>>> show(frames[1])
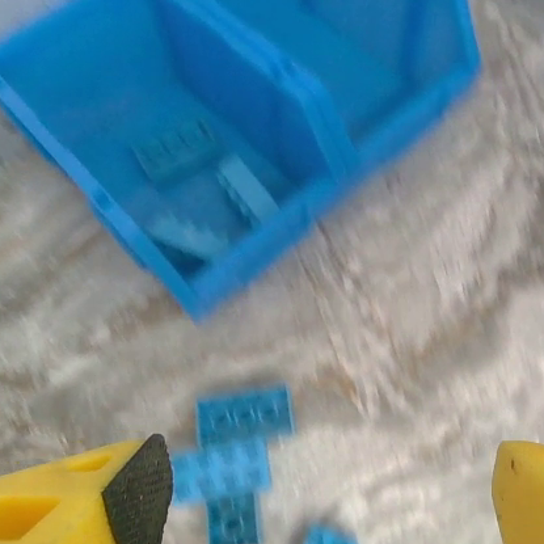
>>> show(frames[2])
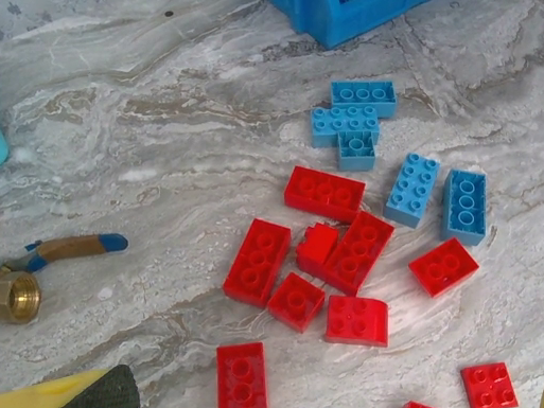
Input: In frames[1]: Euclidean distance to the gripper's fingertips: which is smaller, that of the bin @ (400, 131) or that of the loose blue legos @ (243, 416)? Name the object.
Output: The loose blue legos
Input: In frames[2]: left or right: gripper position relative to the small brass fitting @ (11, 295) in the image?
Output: Right
